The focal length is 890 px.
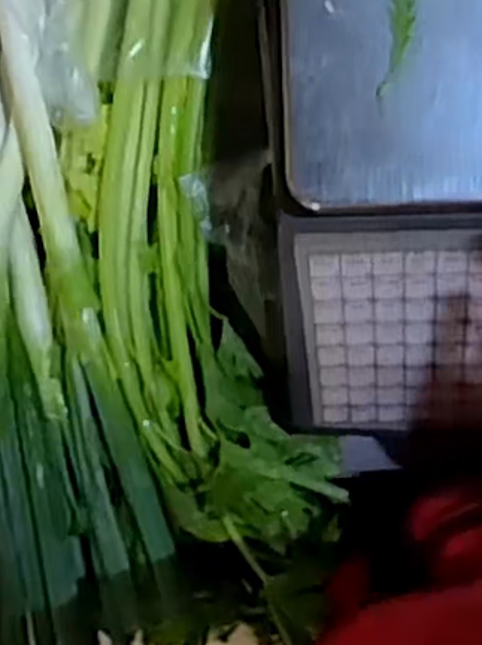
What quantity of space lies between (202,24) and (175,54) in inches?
1.04

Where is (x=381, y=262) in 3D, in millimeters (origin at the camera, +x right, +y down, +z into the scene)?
(75, -32, 467)

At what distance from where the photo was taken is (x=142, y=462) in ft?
1.854

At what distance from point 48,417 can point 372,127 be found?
0.916 ft

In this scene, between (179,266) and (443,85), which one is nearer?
(443,85)

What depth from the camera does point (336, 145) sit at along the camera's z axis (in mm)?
426

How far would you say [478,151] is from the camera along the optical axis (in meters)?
0.416

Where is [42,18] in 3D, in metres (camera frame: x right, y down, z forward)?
(-0.122, -0.188, 0.554)

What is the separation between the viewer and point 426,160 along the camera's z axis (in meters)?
0.418

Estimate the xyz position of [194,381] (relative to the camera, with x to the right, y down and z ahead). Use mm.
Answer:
(-28, 36, 566)

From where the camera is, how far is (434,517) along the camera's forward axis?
0.516 m

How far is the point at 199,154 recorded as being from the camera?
0.547 meters

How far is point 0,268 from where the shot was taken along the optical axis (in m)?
0.565

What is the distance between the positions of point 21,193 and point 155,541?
0.762ft

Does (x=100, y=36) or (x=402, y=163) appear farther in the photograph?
(x=100, y=36)

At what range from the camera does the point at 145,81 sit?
54.6 cm

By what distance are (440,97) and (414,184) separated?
44mm

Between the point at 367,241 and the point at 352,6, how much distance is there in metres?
0.118

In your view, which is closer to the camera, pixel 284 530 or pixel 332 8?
pixel 332 8

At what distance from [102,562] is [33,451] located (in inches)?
3.26

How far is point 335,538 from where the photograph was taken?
1.869 feet
